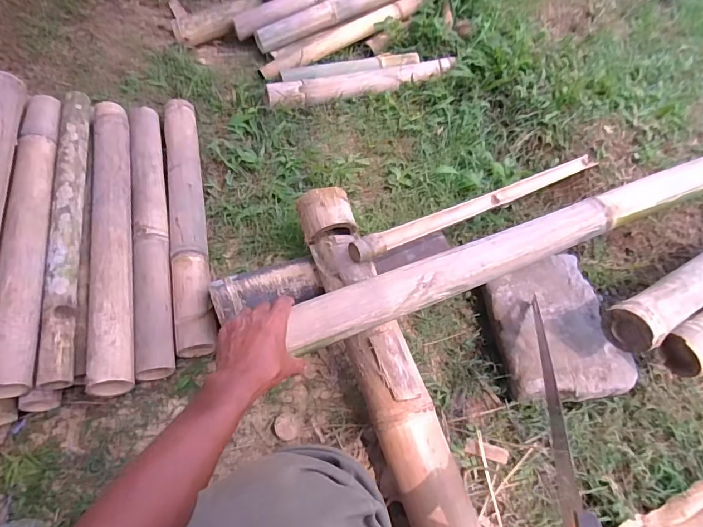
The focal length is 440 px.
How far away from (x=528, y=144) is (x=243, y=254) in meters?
0.716

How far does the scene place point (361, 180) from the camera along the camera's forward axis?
40.00 inches

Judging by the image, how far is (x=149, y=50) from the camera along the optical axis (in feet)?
3.895

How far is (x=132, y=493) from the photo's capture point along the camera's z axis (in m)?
0.319

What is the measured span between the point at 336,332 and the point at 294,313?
6.0 cm

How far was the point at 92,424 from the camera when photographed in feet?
2.236

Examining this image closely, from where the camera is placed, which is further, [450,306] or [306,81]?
[306,81]

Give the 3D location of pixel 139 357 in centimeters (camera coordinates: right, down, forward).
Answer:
(-33.4, 14.9, 69.1)

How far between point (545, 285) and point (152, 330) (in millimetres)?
677

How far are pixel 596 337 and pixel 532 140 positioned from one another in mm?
537

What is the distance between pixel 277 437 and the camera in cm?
69.5

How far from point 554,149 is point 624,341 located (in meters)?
0.571

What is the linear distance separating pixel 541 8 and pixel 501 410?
123.4 cm

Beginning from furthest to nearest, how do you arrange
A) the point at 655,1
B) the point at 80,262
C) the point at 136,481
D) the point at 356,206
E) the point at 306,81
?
1. the point at 655,1
2. the point at 306,81
3. the point at 356,206
4. the point at 80,262
5. the point at 136,481

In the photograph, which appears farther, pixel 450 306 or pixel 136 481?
pixel 450 306

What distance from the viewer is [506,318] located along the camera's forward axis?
77.1 cm

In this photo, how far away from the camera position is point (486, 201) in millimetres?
814

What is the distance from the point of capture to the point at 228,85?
114.0 centimetres

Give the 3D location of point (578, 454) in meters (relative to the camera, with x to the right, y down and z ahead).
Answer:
(0.354, 0.298, 0.684)

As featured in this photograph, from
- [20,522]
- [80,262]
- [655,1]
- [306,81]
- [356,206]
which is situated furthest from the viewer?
[655,1]

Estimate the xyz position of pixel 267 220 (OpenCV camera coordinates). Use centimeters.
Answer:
(-17.0, -8.7, 88.7)

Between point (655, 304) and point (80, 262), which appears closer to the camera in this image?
point (655, 304)

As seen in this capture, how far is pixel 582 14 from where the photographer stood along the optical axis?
135.7 centimetres
